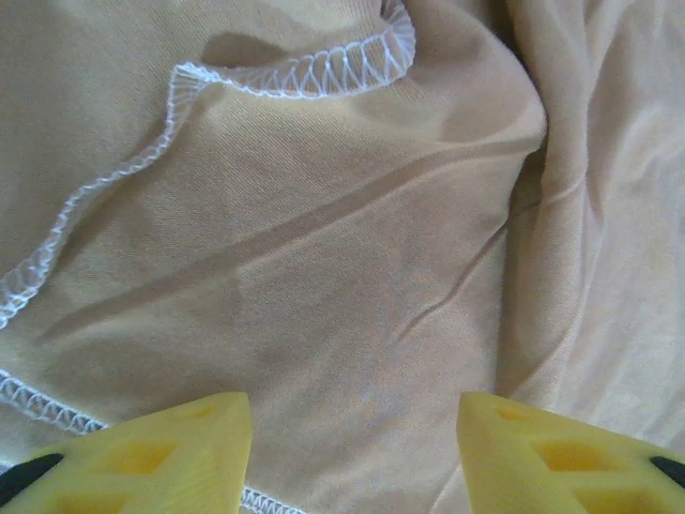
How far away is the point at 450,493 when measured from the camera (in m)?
0.140

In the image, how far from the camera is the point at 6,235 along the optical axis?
77mm

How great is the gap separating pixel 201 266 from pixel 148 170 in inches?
0.88

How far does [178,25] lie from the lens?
0.080 m

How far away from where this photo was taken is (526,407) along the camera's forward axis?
8.1 cm

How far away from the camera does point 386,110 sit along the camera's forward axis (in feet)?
0.327

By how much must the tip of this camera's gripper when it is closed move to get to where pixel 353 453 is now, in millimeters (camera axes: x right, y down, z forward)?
(0, 21, 27)

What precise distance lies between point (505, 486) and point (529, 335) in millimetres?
73

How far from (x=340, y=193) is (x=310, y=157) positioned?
11 millimetres

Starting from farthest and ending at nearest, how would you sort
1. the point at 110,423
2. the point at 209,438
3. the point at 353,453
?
the point at 353,453 > the point at 110,423 > the point at 209,438

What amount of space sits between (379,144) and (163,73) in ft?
0.161

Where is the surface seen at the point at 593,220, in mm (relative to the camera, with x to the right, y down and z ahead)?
(80, -12, 135)

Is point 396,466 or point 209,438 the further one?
point 396,466

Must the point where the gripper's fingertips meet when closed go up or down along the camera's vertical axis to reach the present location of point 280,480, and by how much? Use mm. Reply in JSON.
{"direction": "down", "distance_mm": 25}

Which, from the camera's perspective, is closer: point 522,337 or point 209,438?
point 209,438

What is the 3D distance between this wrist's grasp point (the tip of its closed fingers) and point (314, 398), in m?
0.021

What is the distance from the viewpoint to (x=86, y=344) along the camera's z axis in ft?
0.283

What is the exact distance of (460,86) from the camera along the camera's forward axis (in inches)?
4.07

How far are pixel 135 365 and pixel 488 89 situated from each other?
107mm

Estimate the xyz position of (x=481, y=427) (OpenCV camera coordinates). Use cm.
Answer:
(2.5, 3.2, 7.9)

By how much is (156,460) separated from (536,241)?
111 millimetres

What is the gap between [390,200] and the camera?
0.107 metres

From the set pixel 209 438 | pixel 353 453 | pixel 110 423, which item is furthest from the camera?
pixel 353 453

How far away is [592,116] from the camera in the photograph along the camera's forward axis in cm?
12.7

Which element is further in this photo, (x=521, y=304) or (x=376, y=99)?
(x=521, y=304)

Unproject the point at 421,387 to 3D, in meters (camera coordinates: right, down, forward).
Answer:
(0.022, 0.038, 0.125)

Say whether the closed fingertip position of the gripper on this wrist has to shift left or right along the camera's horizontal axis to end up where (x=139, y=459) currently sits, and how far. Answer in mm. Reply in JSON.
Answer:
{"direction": "left", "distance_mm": 38}
